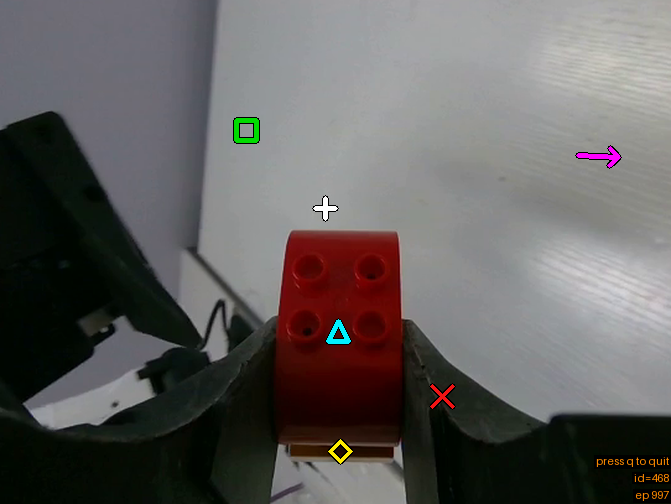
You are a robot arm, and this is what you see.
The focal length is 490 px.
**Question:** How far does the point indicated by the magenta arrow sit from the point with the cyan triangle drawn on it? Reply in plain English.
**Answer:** The real-world distance between the point with the cyan triangle drawn on it and the point indicated by the magenta arrow is approximately 23cm.

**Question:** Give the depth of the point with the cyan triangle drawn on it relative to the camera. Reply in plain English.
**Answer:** The point with the cyan triangle drawn on it sits 12cm from the camera.

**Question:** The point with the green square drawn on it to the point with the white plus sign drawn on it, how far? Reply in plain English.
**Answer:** A straight line from the point with the green square drawn on it to the point with the white plus sign drawn on it would be 18cm long.

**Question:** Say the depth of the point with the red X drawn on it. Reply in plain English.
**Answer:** From the lens, the point with the red X drawn on it is about 8cm away.

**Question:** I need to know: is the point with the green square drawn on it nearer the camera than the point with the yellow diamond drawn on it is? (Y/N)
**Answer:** N.

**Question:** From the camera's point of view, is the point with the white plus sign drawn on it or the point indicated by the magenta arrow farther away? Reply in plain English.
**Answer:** Looking at the point indicated by the magenta arrow and the point with the white plus sign drawn on it, the one further back is the point with the white plus sign drawn on it.

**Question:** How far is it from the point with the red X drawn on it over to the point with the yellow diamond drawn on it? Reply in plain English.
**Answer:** A string stretched from the point with the red X drawn on it to the point with the yellow diamond drawn on it would measure 6cm.

